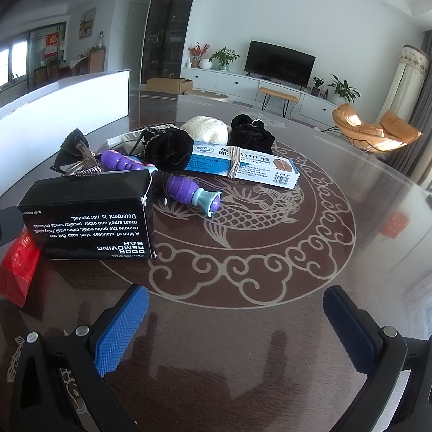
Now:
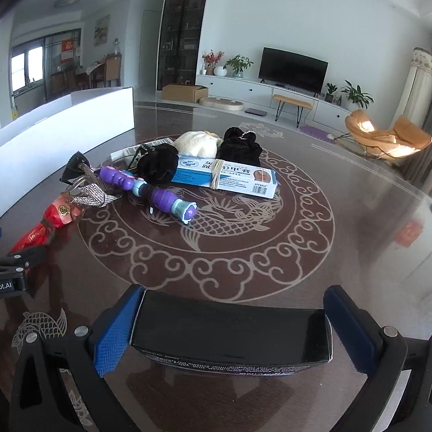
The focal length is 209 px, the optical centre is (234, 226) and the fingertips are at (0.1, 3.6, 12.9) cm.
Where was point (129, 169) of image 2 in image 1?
[133, 155]
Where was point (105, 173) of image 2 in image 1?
[107, 159]
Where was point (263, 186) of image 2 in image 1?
[285, 175]
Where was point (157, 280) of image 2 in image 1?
[186, 286]
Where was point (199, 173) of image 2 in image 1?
[216, 160]
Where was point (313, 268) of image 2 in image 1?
[345, 261]
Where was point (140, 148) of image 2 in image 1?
[144, 132]
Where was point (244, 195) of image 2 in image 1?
[264, 185]
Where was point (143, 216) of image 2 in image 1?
[155, 208]
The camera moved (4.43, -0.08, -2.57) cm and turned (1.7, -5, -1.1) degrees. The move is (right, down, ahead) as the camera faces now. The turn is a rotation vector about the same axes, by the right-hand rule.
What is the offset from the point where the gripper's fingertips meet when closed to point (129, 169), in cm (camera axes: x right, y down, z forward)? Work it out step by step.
In image 1: (133, 155)
Lens distortion: noticeable, but triangulation still works here
Corrected for the turn = (133, 155) rotated by (-1.7, 5, 1.1) degrees = (157, 163)
Parallax in x = 157 - 129 = 28 px
Pixels from centre = 157 - 234 = -77 px
Depth = (focal length × move right - pixels from centre × move ahead) / parallax = (209 × 4.43 - (-77) × (-2.57)) / 28 = (925.87 - 197.89) / 28 = 727.98 / 28 = 26.0 cm
Right of the camera ≈ -14.8 cm
Down from the camera ≈ -7.9 cm
Offset = (right, down, depth) - fingertips = (-14.8, -7.9, 26.0) - (0.1, 3.6, 12.9) = (-14.9, -11.5, 13.1) cm
Between the fingers? no
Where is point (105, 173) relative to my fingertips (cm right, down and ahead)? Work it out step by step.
In image 1: (107, 159)
Lens distortion: too large to triangulate
Depth by eye ≈ 20.1 cm
Right of the camera ≈ -14.8 cm
Down from the camera ≈ -6.0 cm
Offset = (right, down, depth) - fingertips = (-14.8, -6.0, 20.1) - (0.1, 3.6, 12.9) = (-14.9, -9.6, 7.2) cm
Between the fingers? no
